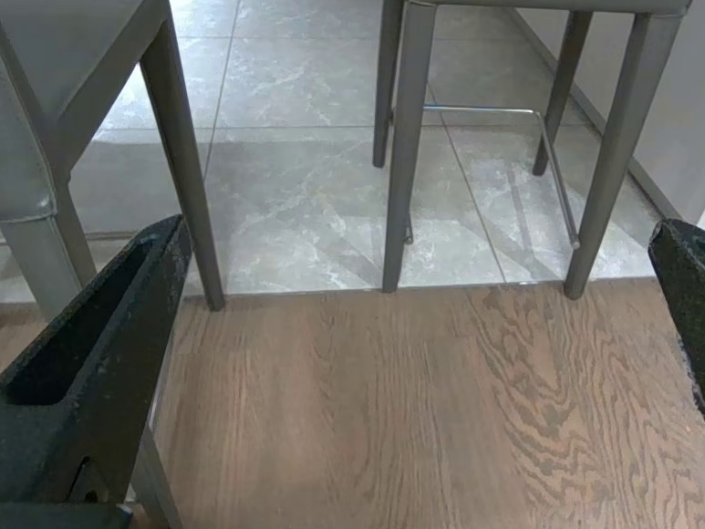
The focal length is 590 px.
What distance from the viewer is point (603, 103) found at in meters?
1.34

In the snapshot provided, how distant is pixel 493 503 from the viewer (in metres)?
0.76

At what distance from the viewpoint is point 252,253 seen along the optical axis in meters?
1.11

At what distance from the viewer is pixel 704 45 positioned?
0.97m

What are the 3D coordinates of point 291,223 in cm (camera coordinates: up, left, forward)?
(8.2, 12.1, 117.5)

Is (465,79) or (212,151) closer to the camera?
(212,151)

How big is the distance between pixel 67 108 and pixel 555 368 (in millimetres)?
778

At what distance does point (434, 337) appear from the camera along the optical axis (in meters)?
0.97

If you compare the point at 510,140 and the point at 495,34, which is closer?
the point at 510,140

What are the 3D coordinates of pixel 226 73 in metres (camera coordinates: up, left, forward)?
(0.538, 0.352, 1.642)

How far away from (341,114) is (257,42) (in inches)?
19.66

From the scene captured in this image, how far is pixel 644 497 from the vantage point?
761mm

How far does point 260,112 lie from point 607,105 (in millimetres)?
847

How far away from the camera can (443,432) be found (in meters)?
0.84

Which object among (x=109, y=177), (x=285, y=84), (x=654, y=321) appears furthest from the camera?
(x=285, y=84)

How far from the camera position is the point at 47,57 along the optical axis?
464mm

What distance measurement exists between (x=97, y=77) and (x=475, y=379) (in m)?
0.68

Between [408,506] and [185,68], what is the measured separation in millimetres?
1359

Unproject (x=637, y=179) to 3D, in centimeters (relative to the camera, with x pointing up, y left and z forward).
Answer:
(19.4, -64.4, 127.9)

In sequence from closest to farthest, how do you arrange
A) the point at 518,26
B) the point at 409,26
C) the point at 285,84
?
the point at 409,26 → the point at 285,84 → the point at 518,26

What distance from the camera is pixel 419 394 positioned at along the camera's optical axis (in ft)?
2.90

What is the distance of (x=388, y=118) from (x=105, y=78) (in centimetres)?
82.7

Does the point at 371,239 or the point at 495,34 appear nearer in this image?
the point at 371,239
